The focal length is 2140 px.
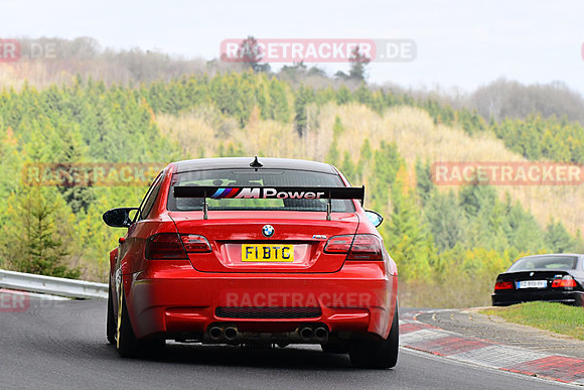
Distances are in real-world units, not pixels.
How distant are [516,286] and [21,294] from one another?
33.0 feet

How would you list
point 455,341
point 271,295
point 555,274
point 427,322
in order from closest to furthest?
point 271,295 → point 455,341 → point 427,322 → point 555,274

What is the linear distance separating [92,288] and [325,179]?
27.2 m

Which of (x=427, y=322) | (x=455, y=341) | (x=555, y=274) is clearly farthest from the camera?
(x=555, y=274)

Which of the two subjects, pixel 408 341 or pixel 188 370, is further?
pixel 408 341

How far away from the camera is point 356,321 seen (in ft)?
55.5

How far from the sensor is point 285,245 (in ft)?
55.3

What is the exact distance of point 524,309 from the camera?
1301 inches

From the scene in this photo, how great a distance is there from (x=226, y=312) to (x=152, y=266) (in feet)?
2.40

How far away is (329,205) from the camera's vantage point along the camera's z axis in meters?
17.3

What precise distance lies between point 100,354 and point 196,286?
2950 millimetres

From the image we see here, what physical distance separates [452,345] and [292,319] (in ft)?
20.5

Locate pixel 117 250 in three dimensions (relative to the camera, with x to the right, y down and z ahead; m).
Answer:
(-1.70, 0.54, 20.88)

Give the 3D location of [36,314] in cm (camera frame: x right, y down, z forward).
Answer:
(-349, 164, 2936)

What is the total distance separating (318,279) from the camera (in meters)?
16.8

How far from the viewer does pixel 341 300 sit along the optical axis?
1687 centimetres

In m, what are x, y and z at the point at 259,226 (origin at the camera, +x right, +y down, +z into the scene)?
(-0.26, 0.25, 16.85)

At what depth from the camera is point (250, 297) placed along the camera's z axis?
16.7 metres

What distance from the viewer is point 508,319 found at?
30.0m

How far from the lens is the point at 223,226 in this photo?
16.9 meters

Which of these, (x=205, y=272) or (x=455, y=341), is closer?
(x=205, y=272)

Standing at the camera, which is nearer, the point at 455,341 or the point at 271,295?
the point at 271,295

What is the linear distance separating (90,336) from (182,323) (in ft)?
22.3
